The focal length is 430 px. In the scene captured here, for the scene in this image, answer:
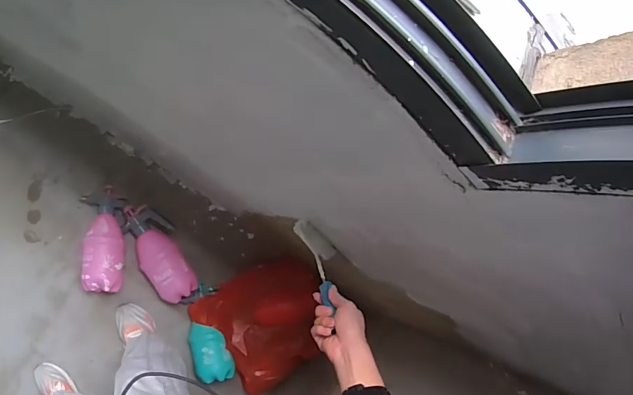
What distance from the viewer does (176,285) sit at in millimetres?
1162

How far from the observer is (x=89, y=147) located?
1199mm

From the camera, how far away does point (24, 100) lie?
1132mm

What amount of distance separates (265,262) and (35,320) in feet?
2.542

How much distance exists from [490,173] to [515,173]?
0.085ft

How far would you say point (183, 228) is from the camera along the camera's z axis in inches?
51.24

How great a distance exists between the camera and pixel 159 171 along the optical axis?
1.273 m

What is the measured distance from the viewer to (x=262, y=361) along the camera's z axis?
4.245 ft

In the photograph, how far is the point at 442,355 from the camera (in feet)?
3.031

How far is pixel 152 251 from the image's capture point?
1.163 metres

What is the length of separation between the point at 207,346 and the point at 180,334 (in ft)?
0.331

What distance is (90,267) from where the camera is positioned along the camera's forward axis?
1.068m

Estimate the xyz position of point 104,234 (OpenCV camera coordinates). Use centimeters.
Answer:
(-59.2, 9.2, 111.1)

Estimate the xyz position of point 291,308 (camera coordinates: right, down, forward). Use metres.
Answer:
(-0.077, 0.351, 1.350)

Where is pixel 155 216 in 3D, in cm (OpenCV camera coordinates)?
(-45.7, 4.8, 117.5)

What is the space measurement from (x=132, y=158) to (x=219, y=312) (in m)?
0.552
